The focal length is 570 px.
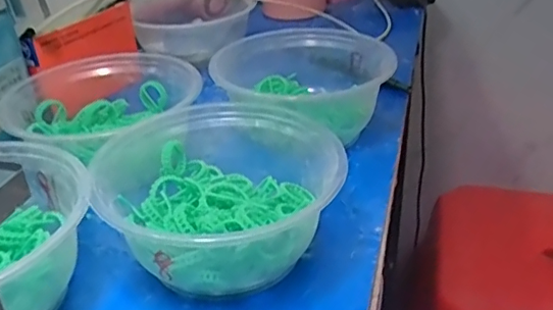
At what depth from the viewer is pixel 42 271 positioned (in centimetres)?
27.9

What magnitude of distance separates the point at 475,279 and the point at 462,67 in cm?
29.9

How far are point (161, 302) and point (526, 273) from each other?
526 mm

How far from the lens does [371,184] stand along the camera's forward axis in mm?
386

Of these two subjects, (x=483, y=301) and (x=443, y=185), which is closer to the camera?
(x=483, y=301)

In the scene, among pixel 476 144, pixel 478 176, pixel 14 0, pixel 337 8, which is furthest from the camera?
pixel 478 176

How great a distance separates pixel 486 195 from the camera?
2.718 ft

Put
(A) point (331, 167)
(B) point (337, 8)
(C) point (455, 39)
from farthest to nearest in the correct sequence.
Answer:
(C) point (455, 39) > (B) point (337, 8) > (A) point (331, 167)

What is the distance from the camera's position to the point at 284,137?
35.3cm

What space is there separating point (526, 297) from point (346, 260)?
0.42m

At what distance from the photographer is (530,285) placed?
67.1 centimetres

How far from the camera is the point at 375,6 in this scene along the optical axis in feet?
2.29

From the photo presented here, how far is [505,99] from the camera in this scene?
764 millimetres

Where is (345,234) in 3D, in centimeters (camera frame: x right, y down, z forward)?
(4.1, 4.7, 34.4)

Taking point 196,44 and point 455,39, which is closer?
point 196,44

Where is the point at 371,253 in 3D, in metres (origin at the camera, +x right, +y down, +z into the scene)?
(0.054, 0.056, 0.327)

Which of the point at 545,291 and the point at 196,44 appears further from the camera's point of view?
the point at 545,291

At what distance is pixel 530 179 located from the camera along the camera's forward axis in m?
0.98

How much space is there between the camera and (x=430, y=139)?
3.320 feet

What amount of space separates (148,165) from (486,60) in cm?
53.7

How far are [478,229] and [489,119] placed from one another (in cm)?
17.2

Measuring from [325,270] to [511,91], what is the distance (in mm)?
510

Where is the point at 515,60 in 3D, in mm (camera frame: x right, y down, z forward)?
(270, -106, 648)
